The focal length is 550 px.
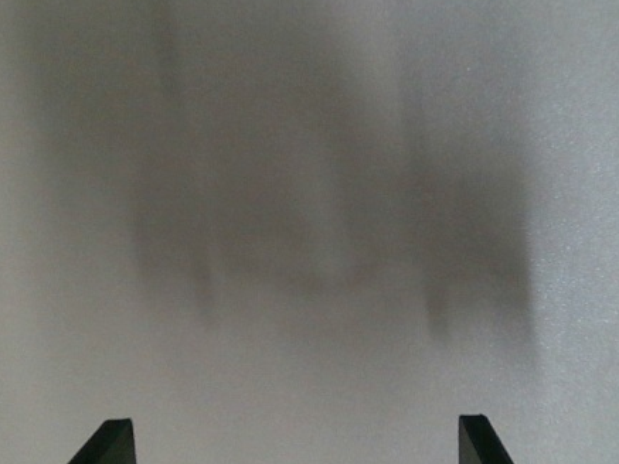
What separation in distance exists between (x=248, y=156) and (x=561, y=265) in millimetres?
126

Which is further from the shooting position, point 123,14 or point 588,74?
point 123,14

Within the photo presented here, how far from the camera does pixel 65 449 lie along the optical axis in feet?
0.852

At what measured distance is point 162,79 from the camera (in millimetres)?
227

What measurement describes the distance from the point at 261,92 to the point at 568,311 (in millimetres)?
143

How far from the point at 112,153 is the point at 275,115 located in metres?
0.074

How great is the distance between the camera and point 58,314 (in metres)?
0.252

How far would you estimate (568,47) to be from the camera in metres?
0.186

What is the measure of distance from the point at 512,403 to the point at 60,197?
0.679 ft

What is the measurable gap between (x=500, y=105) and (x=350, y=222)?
70 mm

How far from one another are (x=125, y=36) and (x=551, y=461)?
23.9cm

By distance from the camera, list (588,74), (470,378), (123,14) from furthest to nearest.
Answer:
(123,14) > (470,378) > (588,74)

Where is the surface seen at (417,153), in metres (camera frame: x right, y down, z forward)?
(0.040, -0.029, 0.203)

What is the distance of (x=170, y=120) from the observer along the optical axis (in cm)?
22.7

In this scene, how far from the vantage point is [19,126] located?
24.7cm

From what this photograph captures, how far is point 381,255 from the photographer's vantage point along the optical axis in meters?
0.211

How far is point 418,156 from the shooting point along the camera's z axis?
0.667ft

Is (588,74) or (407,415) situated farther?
(407,415)

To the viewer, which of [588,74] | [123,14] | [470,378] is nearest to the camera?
[588,74]

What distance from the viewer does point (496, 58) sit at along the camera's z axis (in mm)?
192

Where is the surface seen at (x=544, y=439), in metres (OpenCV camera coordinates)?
(0.089, 0.078, 0.202)

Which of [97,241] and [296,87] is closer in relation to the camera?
[296,87]

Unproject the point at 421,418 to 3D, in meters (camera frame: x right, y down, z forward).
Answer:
(0.044, 0.073, 0.214)
